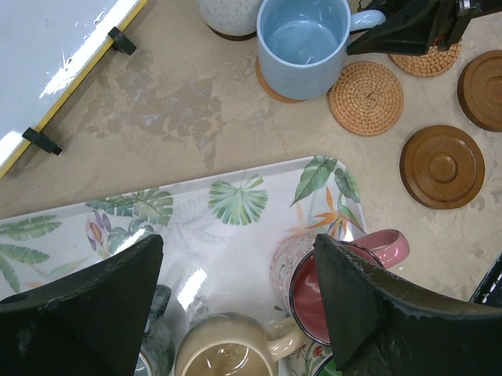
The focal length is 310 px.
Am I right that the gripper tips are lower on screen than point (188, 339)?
No.
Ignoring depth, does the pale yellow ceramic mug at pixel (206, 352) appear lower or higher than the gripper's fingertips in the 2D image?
The pale yellow ceramic mug at pixel (206, 352) is lower in the 2D image.
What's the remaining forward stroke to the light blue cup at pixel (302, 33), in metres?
The light blue cup at pixel (302, 33) is 0.30m ahead.
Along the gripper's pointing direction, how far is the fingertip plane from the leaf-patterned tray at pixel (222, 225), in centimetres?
13cm in the pointing direction.
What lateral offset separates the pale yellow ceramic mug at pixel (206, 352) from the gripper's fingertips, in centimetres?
It comes to 4cm to the left.
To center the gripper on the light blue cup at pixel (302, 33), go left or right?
Right, judging by the image.
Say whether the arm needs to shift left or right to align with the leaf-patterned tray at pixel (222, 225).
Pretty sure it's left.
